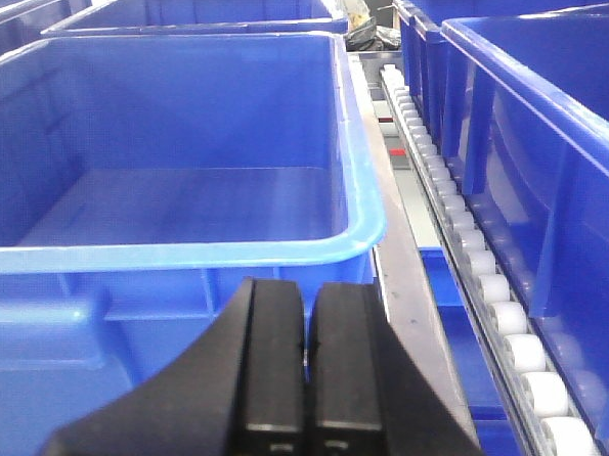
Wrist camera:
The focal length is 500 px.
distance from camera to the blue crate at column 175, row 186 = 22 inches.
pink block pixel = Not in the image.
